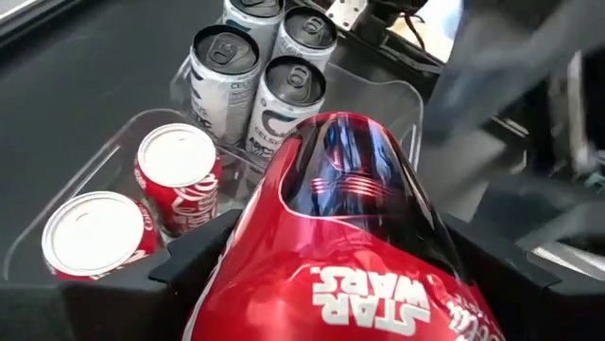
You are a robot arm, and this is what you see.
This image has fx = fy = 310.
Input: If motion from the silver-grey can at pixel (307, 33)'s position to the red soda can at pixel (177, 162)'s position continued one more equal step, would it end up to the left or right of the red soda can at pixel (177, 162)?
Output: left
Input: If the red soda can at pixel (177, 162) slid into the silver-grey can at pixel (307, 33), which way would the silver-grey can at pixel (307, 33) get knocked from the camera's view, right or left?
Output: right
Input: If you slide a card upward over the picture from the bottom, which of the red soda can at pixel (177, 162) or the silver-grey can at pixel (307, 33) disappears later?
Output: the silver-grey can
